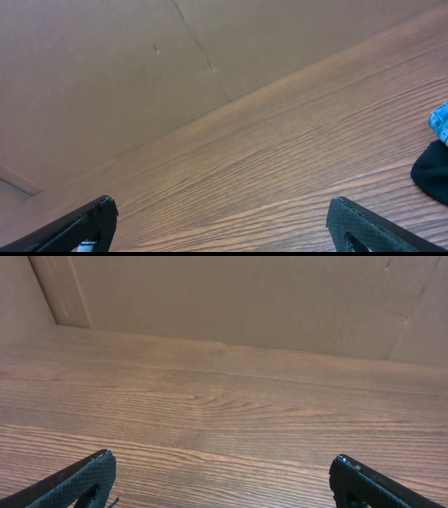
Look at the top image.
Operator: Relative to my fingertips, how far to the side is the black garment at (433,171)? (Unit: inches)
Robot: 8.0 inches right.
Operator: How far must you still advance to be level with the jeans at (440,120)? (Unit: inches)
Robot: 5.4 inches.
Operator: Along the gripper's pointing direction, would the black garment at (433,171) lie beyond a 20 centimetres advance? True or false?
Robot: False.
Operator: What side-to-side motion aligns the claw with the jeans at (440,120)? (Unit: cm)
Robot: 22.0 centimetres right.
